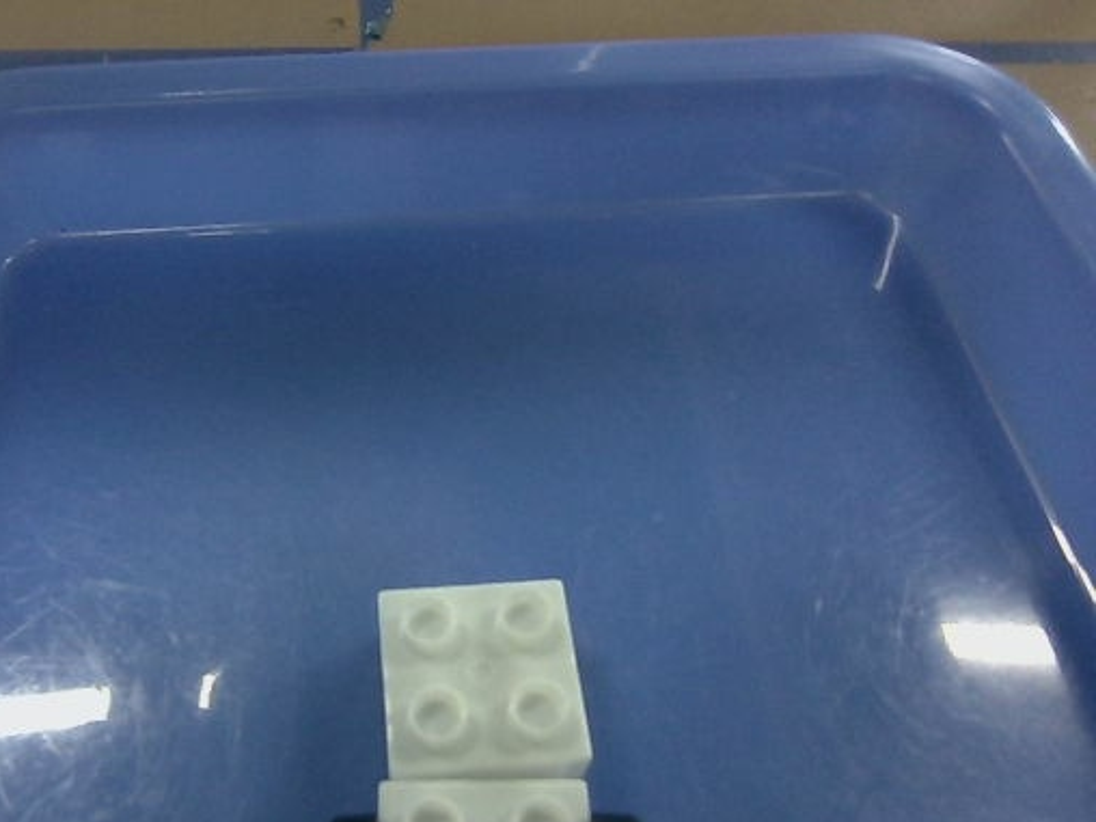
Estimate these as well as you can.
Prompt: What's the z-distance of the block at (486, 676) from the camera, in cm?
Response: It's about 16.0 cm away.

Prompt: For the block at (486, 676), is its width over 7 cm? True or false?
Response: false

